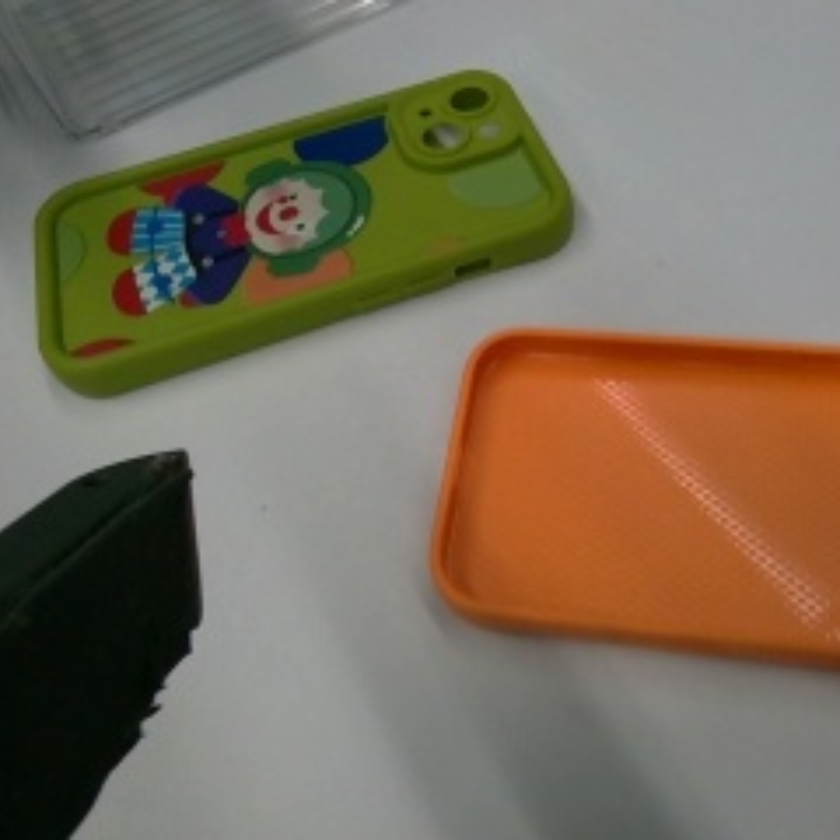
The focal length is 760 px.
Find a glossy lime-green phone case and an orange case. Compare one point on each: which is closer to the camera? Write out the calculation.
Glossy lime-green phone case: pixel (215, 250), depth ≈ 21.7 cm
Orange case: pixel (705, 484), depth ≈ 17.9 cm
Comparison: 17.9 < 21.7
Closer to the camera: orange case
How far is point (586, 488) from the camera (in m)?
0.18
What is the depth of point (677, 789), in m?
0.15
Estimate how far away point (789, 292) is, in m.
0.21
